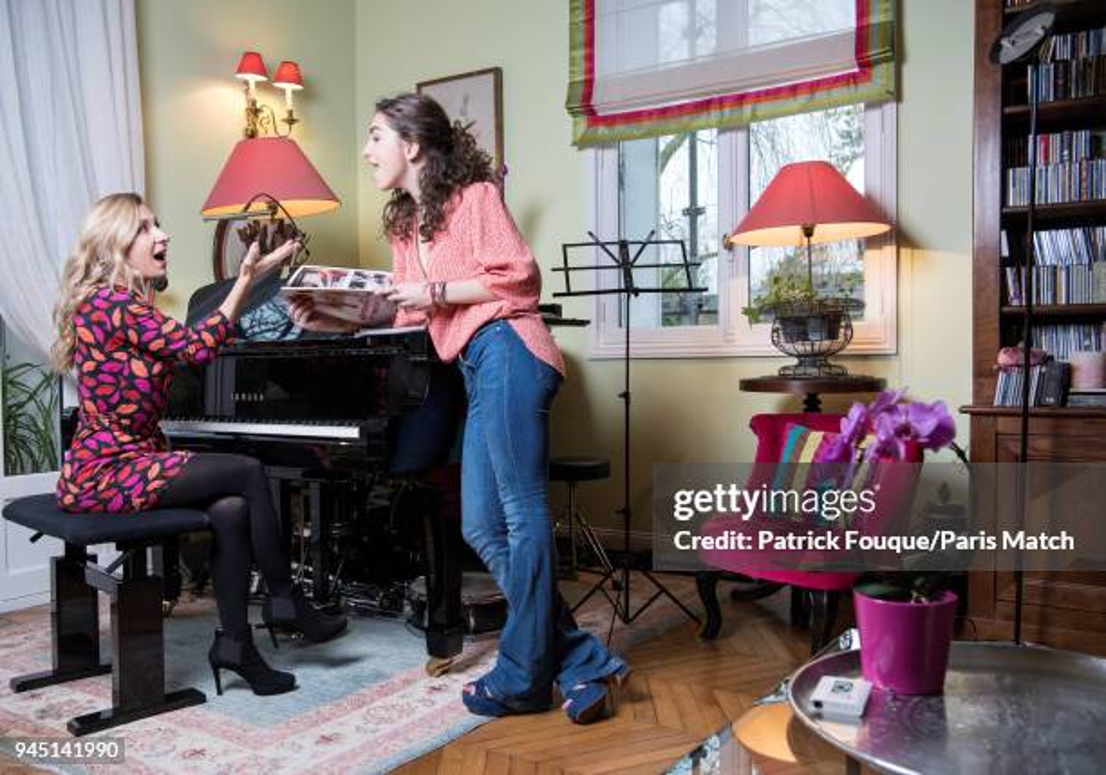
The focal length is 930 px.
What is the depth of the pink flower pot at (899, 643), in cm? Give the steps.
Endpoints: (905, 601), (905, 695)
True size ~ 12.2 cm
Size in the image = 695 - 601 = 94 px
Depth = focal length * true size / size in the image = 930 * 12.2 / 94 = 120.7 cm
